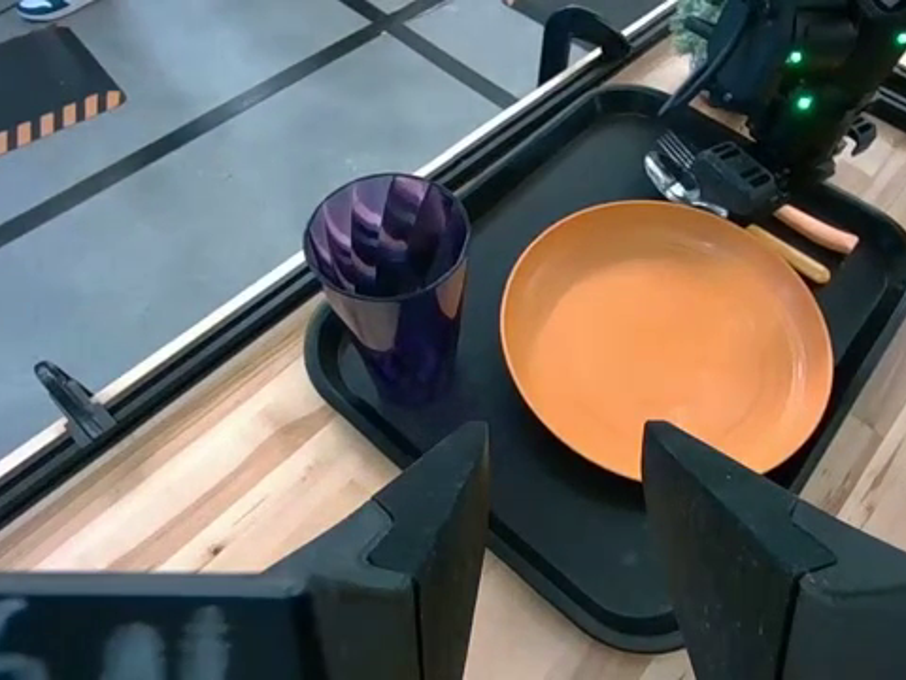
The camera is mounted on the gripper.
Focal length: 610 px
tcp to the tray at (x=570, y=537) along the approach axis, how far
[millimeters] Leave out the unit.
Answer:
250
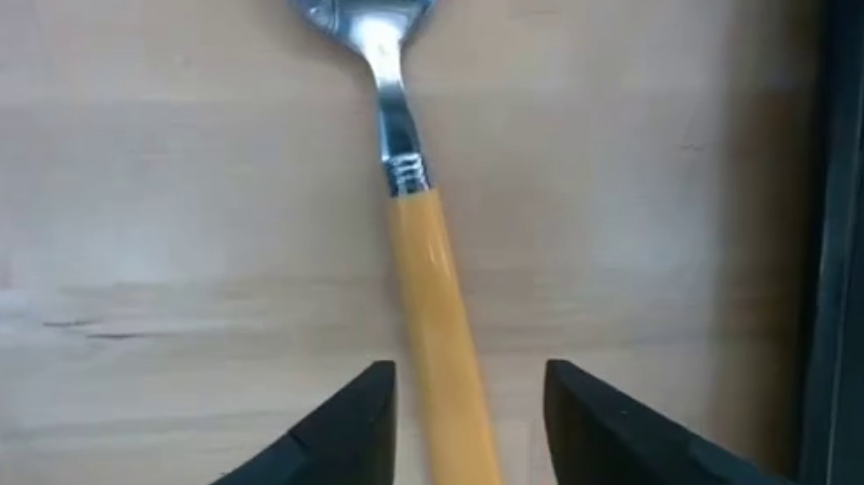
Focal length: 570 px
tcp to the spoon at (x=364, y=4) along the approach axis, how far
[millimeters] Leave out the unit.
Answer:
57
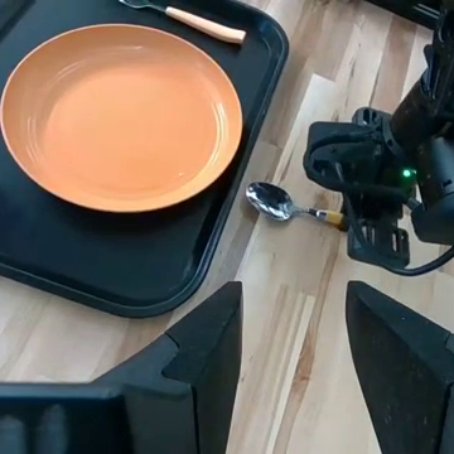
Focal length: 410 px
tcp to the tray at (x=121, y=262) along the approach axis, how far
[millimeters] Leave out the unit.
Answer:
279
